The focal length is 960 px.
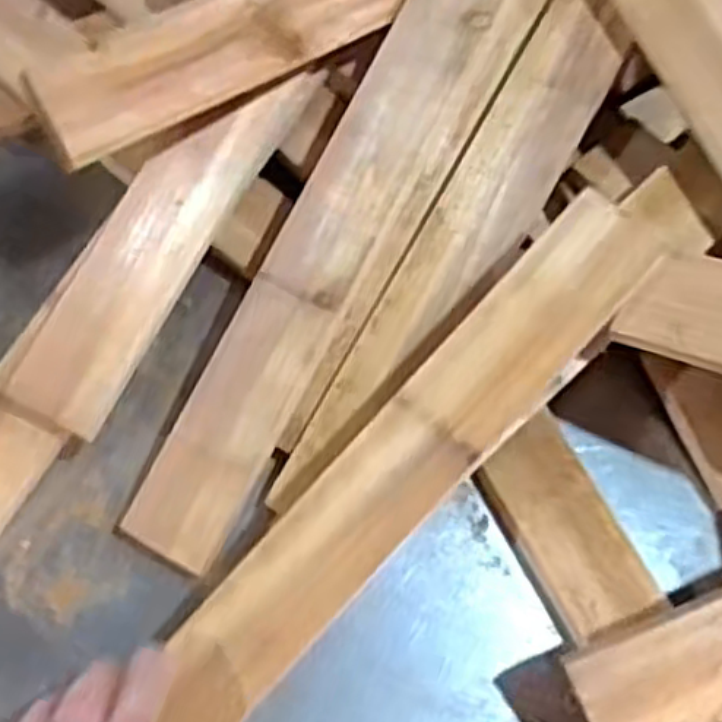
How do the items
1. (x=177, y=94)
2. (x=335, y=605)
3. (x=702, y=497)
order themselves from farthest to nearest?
(x=702, y=497), (x=177, y=94), (x=335, y=605)

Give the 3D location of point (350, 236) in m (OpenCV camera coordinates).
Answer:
(-0.007, -0.079, 0.620)

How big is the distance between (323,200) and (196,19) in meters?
0.132

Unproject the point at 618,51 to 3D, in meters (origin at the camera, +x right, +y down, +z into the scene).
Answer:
(0.169, -0.203, 0.652)

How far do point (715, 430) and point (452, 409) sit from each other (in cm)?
20.8

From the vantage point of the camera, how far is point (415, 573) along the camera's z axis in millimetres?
604

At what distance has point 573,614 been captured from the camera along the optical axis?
58.2 centimetres

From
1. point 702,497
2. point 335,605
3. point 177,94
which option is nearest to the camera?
point 335,605

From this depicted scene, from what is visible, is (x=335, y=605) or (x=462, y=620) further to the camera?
(x=462, y=620)

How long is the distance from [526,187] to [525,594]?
0.260 metres

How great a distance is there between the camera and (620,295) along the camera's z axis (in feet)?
1.788

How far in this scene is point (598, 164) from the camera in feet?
2.200

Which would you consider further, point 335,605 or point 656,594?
point 656,594

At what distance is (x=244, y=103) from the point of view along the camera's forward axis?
2.106 ft

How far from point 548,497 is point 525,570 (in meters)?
0.048

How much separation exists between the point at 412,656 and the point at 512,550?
9.3cm

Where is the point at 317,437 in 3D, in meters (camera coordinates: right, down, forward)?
(-0.027, 0.049, 0.608)

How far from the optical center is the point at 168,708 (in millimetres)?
503

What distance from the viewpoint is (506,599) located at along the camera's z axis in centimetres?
59.9

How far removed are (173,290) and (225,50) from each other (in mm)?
150

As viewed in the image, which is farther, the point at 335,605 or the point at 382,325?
the point at 382,325

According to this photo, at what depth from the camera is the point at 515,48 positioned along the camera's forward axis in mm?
660

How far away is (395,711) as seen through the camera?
0.570 metres
